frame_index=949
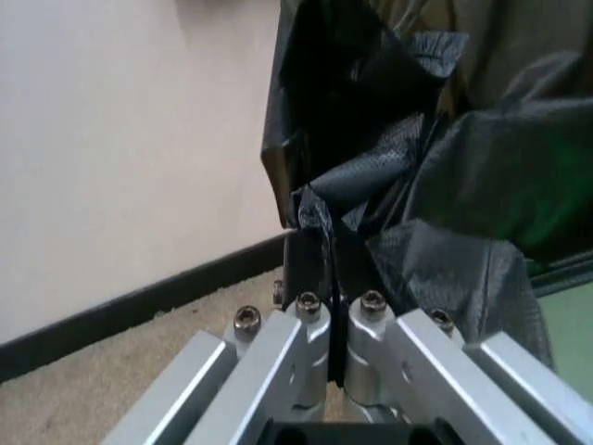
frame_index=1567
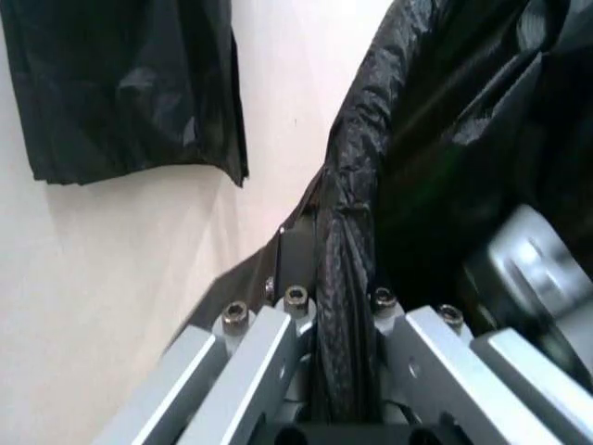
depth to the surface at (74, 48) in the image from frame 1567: 12.4 in
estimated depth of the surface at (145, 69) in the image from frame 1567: 14.4 in
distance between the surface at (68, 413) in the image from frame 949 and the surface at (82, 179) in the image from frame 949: 10.6 in
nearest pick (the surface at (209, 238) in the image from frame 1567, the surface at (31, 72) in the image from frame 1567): the surface at (31, 72) in the image from frame 1567
